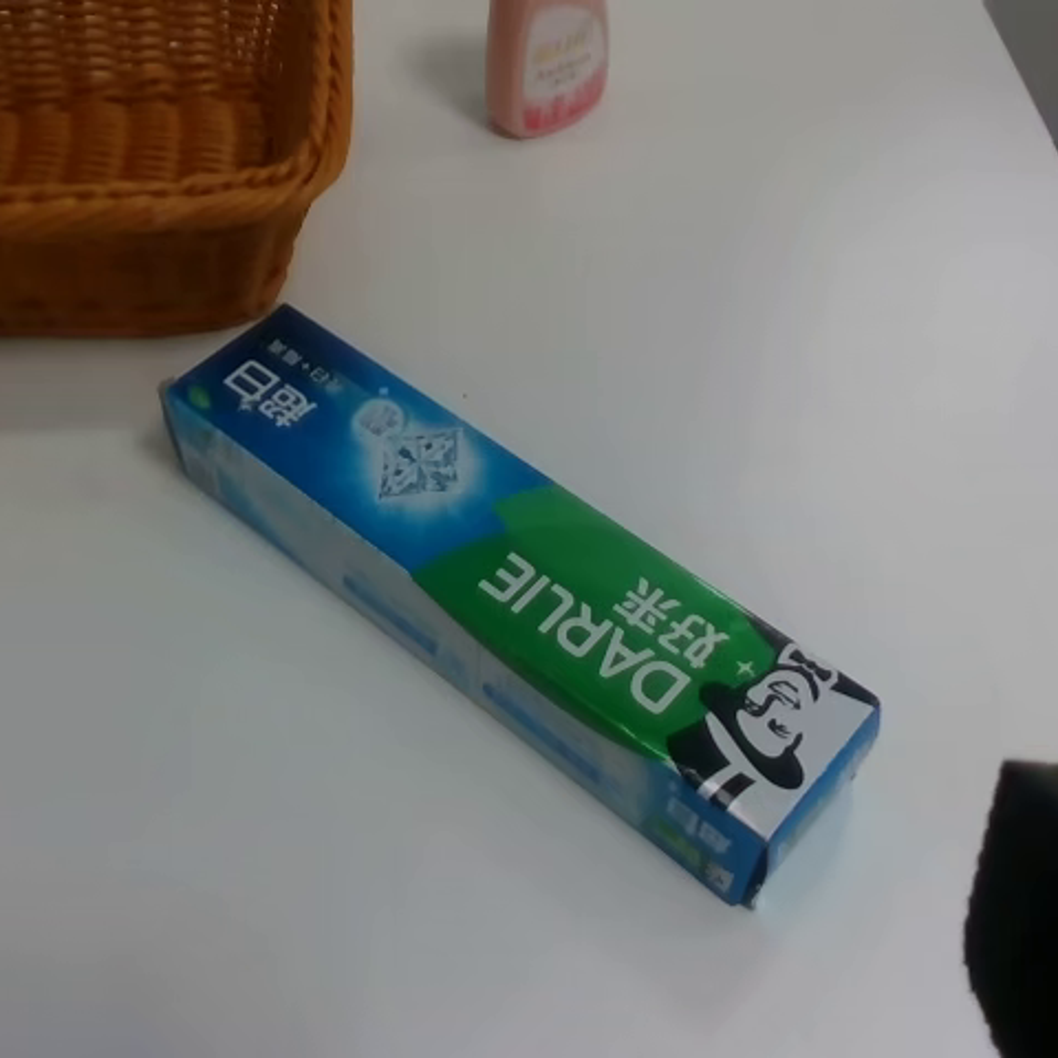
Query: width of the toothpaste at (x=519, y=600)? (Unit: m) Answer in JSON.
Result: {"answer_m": 0.067}
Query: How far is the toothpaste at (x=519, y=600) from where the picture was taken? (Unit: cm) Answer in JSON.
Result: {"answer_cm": 38.4}
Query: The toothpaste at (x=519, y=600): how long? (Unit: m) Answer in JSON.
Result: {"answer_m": 0.236}
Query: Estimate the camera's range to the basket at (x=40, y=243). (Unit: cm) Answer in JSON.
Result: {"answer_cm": 44.3}
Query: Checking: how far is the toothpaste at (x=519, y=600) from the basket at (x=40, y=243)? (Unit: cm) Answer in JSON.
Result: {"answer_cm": 20.0}
